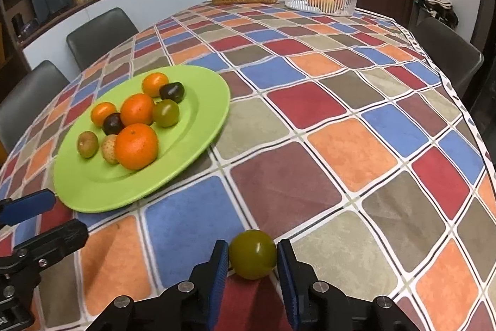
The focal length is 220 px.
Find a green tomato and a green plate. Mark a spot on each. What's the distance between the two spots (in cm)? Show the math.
Green tomato: pixel (252, 249), depth ≈ 11.4 cm
Green plate: pixel (91, 185), depth ≈ 16.0 cm
Gap across the image ≈ 15.2 cm
Depth gap = 16.0 - 11.4 = 4.6 cm
Total distance = √(gap across the image² + depth gap²) = √(15.2² + 4.6²) = 15.9 cm
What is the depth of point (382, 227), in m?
0.14
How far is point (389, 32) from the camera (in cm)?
41.2
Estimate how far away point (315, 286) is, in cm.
7.8
